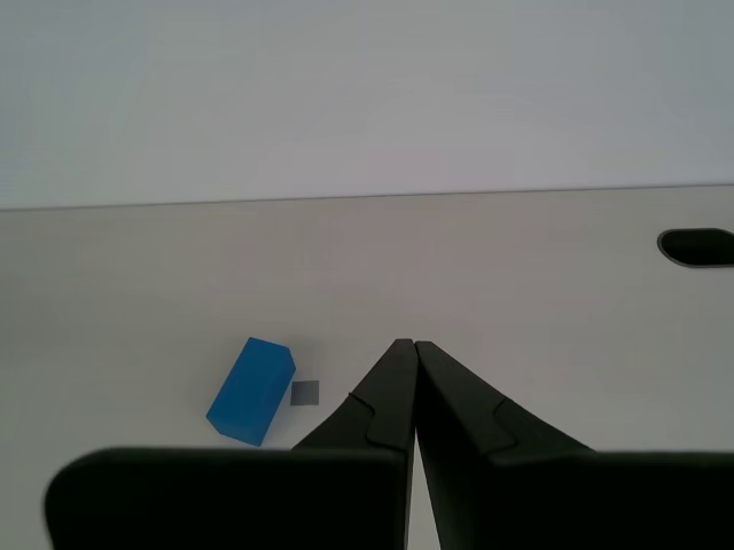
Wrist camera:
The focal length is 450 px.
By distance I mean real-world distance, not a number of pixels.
Distance (pixel (x=232, y=240), pixel (x=194, y=410)) ... 8.4 inches.
pixel (x=508, y=417) camera distance ... 2.6 inches.
pixel (x=25, y=400) observed depth ... 16.2 inches.
farther from lens, pixel (x=525, y=331) or pixel (x=232, y=240) ... Pixel (x=232, y=240).
pixel (x=318, y=292) camera depth ... 18.9 inches.
closer to viewer pixel (x=478, y=218) vs pixel (x=194, y=410) ... Pixel (x=194, y=410).
